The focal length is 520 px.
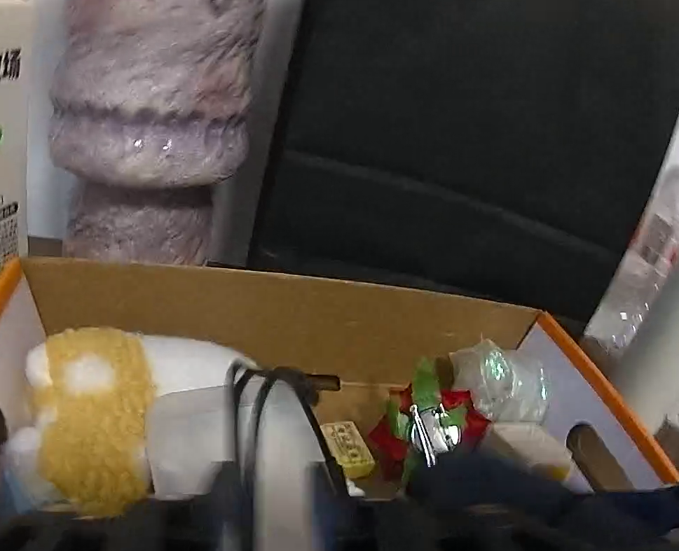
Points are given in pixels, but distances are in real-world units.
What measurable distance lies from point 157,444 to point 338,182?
0.191 meters

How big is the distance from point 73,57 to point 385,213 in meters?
0.209

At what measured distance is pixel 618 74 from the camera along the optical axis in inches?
11.48

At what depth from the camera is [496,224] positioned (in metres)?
0.336

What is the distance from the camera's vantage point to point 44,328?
249mm

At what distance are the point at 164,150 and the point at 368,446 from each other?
0.200 metres

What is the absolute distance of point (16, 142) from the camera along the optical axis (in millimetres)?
235

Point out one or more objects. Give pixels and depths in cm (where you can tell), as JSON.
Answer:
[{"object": "white-and-yellow plush toy", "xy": [96, 415], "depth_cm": 17.9}, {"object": "crinkled clear wrapper", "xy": [502, 381]}, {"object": "red-and-green ornament", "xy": [418, 423], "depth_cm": 26.0}, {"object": "furry lilac vase", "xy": [153, 100], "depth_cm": 26.0}, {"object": "black cable", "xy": [250, 450]}, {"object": "black bag", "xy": [475, 108], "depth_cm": 30.2}]

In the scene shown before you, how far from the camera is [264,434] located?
0.611ft

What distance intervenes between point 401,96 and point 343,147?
4.6cm

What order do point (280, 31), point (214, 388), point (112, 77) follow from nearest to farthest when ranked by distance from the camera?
1. point (214, 388)
2. point (112, 77)
3. point (280, 31)

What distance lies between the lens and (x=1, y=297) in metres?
0.202

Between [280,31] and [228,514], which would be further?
[280,31]

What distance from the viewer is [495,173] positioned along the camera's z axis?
1.056 ft

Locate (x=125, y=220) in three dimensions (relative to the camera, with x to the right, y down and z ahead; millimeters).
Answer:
(-132, -37, 306)

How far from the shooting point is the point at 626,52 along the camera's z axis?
0.285m

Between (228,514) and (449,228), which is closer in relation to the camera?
(228,514)

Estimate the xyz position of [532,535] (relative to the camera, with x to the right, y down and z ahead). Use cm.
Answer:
(3.6, 4.5, 8.0)
